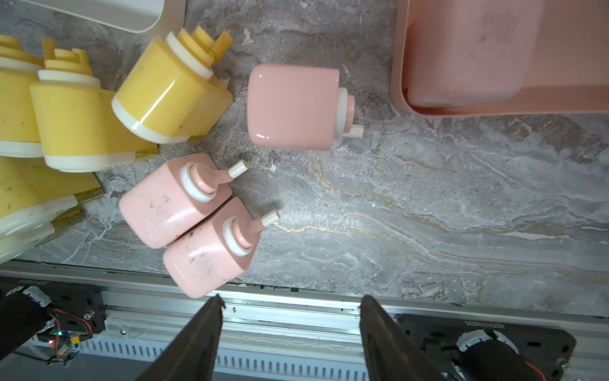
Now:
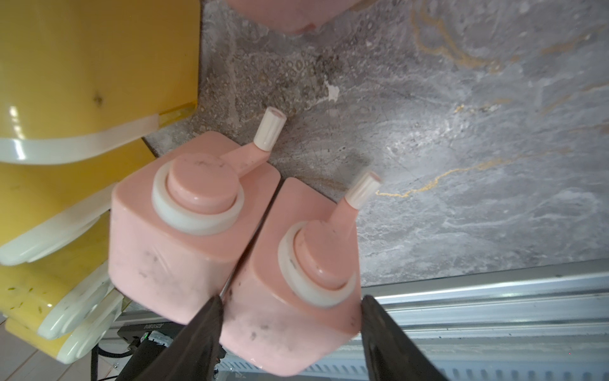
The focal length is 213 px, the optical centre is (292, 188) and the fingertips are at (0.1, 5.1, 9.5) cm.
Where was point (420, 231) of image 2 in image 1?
[290, 254]
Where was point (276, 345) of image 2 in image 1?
[202, 268]
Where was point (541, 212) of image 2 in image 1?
[339, 261]
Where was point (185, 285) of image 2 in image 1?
[172, 220]
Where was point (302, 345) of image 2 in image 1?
[216, 271]
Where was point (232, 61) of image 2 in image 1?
[234, 129]
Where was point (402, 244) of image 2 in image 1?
[279, 259]
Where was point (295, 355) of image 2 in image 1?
[209, 277]
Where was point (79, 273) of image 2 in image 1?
[48, 194]
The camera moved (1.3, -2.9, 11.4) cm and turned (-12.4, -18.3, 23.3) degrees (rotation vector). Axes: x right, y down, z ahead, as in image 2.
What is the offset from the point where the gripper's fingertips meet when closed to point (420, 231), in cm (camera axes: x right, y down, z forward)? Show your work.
Same point in image 1: (290, 254)
Lens distortion: small
Corrected for the turn = (290, 254) rotated by (12.4, 18.3, -23.3) degrees = (375, 191)
Disparity in x = 375 - 420 = -45 px
Pixels from centre = 375 - 292 = 83 px
Depth = (focal length * move right - pixels from centre * move ahead) / disparity = (213 * 1.3 - 83 * 11.4) / (-45) = (276.9 - 946.2) / (-45) = -669.3 / (-45) = 14.9 cm
Right of the camera ≈ 9.0 cm
Down from the camera ≈ 2.8 cm
From the fingertips = (right, down, depth) - fingertips = (9.0, 2.8, 14.9) - (0.1, 5.1, 9.5) = (8.9, -2.3, 5.4) cm
Between the fingers? no
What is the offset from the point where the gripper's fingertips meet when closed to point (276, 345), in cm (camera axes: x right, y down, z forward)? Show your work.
Same point in image 1: (202, 268)
Lens distortion: small
Corrected for the turn = (202, 268) rotated by (12.4, 18.3, -23.3) degrees = (301, 229)
Disparity in y = 229 - 345 = -116 px
Pixels from centre = 229 - 188 = 41 px
Depth = (focal length * move down - pixels from centre * move ahead) / disparity = (213 * (-2.9) - 41 * 11.4) / (-116) = (-617.7 - 467.4) / (-116) = -1085.1 / (-116) = 9.4 cm
Right of the camera ≈ -0.7 cm
Down from the camera ≈ 6.5 cm
From the fingertips = (right, down, depth) - fingertips = (-0.7, 6.5, 9.4) - (0.1, 5.1, 9.5) = (-0.8, 1.4, -0.1) cm
Between the fingers? maybe
